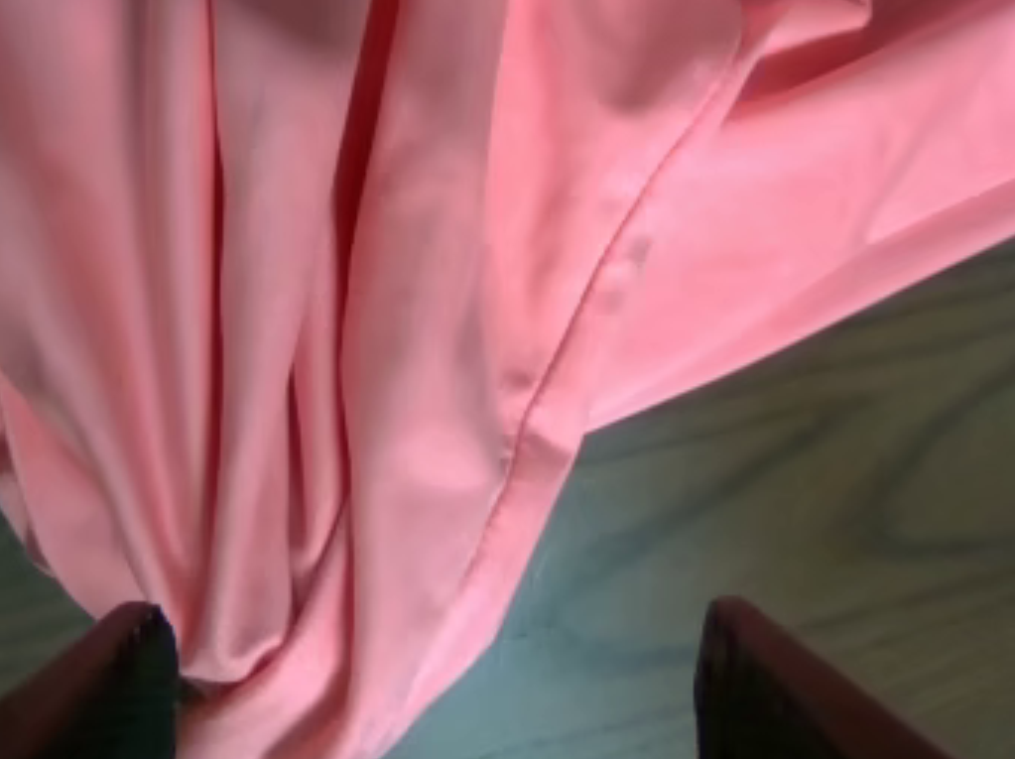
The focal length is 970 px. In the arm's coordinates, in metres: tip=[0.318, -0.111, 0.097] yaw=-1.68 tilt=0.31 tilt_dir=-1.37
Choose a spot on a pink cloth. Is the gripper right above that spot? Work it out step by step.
Pink cloth: pixel (385, 105)
Where the gripper would land: (293, 381)
Gap right in the image: about 0.017 m
Gap up in the image: about 0.041 m
Image right, in the arm's axes = (cos(yaw), sin(yaw)) = (cos(-1.68), sin(-1.68)) = (-0.109, -0.994)
Image up, in the arm's axes = (-sin(yaw), cos(yaw)) = (0.994, -0.109)
Move = gap right * image right + gap up * image up = 0.017 * (-0.109, -0.994) + 0.041 * (0.994, -0.109) = (0.039, -0.021) m
Goal = tip + move = (0.318, -0.111) + (0.039, -0.021) = (0.357, -0.132) m
Distance to move = sqrt(0.039^2 + (-0.021)^2) = 0.044 m
Lined up (within 0.02 m)? 0.044 >= 0.02, so no
